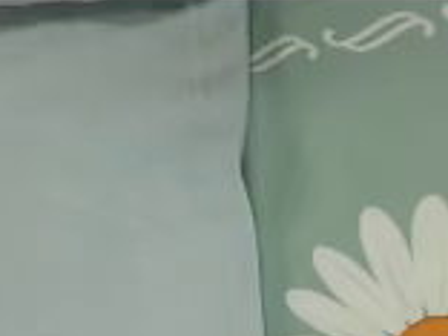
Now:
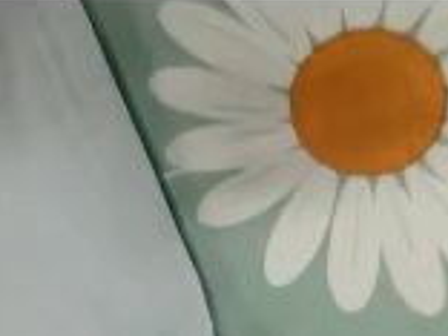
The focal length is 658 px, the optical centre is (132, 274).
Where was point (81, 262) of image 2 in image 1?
out of view
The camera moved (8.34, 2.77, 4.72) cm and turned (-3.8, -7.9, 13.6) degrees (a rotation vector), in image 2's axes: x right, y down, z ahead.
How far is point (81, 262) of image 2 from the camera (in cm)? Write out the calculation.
Same point in image 1: out of view, so can't triangulate
Depth by eye ≈ 25.4 cm
